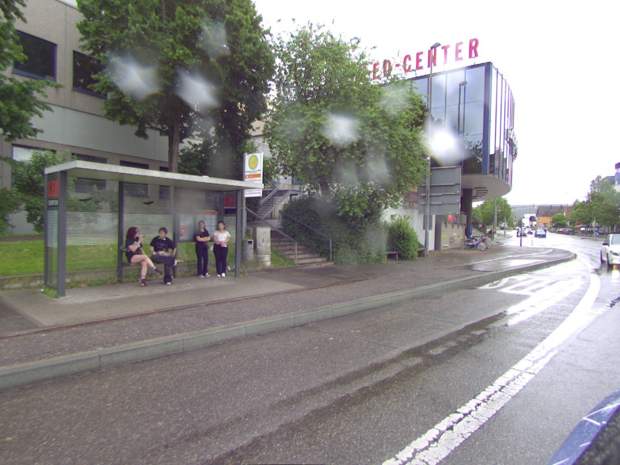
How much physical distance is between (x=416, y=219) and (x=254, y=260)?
15596 mm

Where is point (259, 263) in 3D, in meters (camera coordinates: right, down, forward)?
(-1.61, 0.94, 12.03)

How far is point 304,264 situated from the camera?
13.5 m

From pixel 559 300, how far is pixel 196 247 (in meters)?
8.78

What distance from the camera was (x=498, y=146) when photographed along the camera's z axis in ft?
85.9

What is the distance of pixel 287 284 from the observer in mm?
9853

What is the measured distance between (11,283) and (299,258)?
868 cm

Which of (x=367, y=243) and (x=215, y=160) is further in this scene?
(x=215, y=160)

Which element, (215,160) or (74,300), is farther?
(215,160)

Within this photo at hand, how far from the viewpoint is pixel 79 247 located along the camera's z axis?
397 inches

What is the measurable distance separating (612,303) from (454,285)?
133 inches

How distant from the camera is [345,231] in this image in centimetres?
1578

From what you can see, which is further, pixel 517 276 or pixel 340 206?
pixel 340 206

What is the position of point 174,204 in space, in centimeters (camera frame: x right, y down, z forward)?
(-357, -71, 996)

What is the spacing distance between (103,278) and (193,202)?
2960 millimetres

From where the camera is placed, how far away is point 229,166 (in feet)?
66.4

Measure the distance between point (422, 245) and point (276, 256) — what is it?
13.3 metres

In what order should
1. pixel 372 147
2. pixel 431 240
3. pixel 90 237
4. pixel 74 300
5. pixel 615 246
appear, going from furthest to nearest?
pixel 431 240 → pixel 615 246 → pixel 372 147 → pixel 90 237 → pixel 74 300

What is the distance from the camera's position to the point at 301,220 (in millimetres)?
16032

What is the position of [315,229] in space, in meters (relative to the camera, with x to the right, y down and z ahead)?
(0.22, -0.11, 15.63)

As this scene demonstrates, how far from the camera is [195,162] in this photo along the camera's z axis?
60.6 feet

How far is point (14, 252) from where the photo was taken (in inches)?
354

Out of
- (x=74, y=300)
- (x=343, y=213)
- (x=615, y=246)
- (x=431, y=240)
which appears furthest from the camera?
(x=431, y=240)
